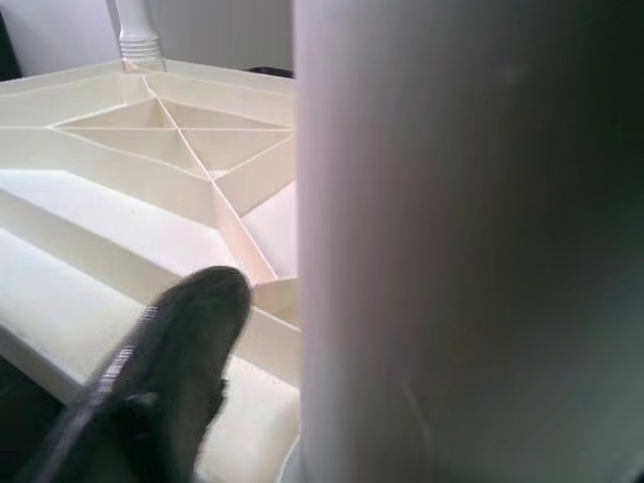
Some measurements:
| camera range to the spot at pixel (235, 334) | 8.7 cm |
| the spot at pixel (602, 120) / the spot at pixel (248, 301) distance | 7.4 cm |
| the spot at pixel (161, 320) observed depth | 6.8 cm |
